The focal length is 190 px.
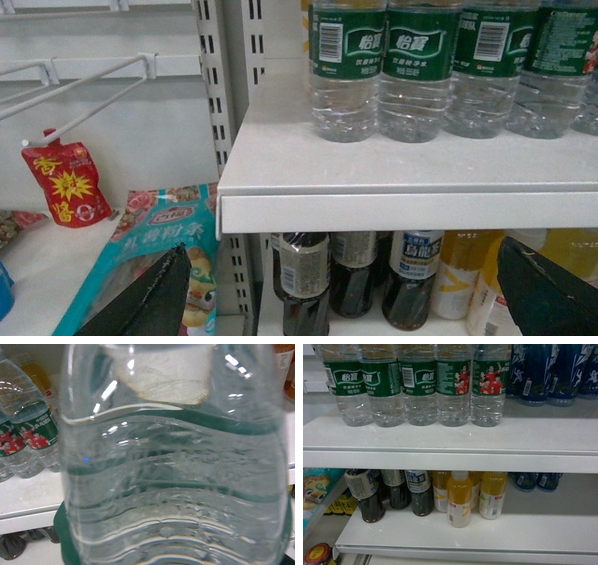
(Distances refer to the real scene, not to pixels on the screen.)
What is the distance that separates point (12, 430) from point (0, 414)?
3.0 cm

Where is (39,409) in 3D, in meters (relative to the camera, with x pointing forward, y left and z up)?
(0.294, 0.178, 0.078)

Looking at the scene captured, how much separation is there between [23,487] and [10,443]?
88mm

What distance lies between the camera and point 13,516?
0.304 metres

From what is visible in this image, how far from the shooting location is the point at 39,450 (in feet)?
1.053

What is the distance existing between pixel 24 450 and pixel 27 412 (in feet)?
0.292

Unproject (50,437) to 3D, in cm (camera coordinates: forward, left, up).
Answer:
(31.5, 17.3, 3.6)

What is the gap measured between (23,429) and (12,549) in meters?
0.457

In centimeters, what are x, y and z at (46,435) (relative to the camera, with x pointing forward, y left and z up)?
(31.0, 17.6, 3.9)

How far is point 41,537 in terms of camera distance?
0.593 meters

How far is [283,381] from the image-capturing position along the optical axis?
0.393 metres

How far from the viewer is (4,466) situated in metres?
0.361

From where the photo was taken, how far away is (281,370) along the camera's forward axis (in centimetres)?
37.0

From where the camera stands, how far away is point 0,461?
0.353 meters

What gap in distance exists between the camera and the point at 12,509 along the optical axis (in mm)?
310

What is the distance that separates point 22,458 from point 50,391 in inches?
8.04

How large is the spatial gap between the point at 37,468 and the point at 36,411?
13.2 centimetres

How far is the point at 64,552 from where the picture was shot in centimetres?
8.0
